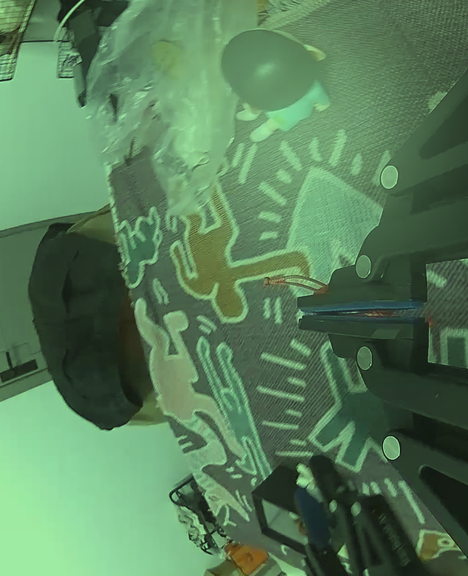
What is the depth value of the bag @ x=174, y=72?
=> About 0.199 m
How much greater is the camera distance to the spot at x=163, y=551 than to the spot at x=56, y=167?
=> About 0.415 m
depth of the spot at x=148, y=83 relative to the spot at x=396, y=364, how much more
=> About 0.156 m
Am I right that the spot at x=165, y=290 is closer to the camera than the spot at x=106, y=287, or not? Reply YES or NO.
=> YES
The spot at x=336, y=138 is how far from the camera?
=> About 0.192 m
